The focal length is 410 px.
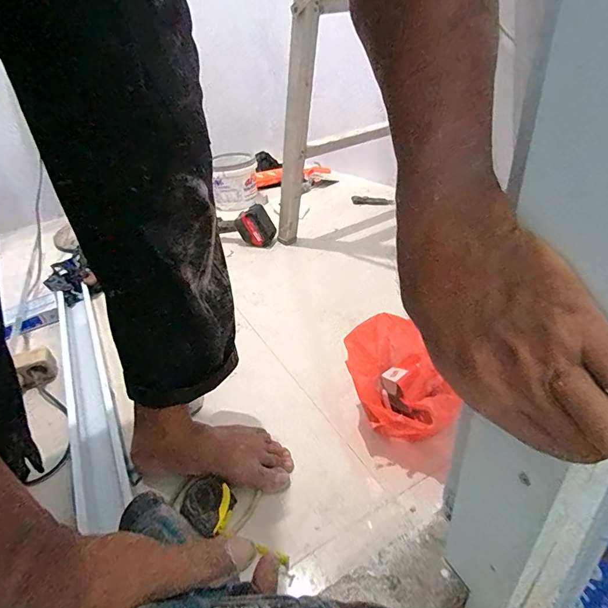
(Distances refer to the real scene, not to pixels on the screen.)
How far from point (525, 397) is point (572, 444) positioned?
0.04m

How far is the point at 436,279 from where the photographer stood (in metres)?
0.23

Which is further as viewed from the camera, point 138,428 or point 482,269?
point 138,428

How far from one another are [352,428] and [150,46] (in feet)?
1.95

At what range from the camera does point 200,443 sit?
61.1cm

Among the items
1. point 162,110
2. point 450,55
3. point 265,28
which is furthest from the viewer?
point 265,28

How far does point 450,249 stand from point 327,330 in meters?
0.72

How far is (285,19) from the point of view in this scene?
178.3cm

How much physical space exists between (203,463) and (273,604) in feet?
1.27

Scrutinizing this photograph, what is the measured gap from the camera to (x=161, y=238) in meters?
0.46

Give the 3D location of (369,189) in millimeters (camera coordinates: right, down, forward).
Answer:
(276, -484, 1738)

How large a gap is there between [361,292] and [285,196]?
1.344 feet

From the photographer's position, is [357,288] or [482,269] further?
[357,288]

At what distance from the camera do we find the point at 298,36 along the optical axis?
0.92 meters

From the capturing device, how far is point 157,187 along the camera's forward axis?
0.44 meters

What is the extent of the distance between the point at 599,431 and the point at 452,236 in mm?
120

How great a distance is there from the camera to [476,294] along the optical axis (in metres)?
0.23

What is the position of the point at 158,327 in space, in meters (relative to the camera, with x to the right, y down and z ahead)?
(-0.189, 0.030, 0.536)

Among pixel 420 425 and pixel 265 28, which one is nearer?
pixel 420 425

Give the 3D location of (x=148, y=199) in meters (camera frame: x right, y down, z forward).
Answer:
(-0.169, -0.113, 0.444)

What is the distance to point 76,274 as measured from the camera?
1141 millimetres

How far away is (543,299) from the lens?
8.44 inches

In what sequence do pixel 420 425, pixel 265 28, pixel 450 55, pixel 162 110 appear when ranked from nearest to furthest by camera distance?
pixel 450 55, pixel 162 110, pixel 420 425, pixel 265 28
